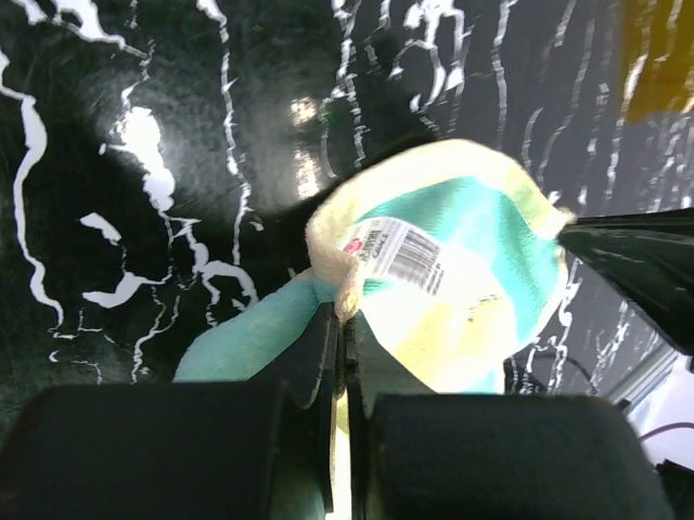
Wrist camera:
**Question:** Hey, how wide's the barcode label located at column 396, row 249, in m?
**Answer:** approximately 0.026 metres

